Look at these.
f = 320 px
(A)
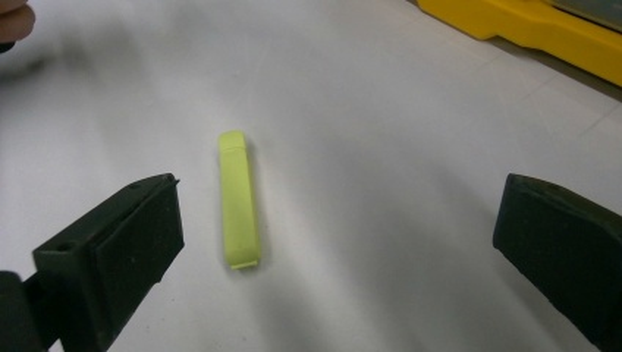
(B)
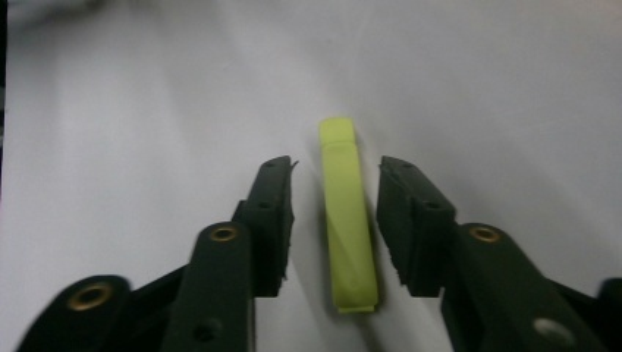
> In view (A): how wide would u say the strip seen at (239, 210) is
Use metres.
0.015 meters.
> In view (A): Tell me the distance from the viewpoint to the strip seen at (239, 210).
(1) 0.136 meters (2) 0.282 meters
(1)
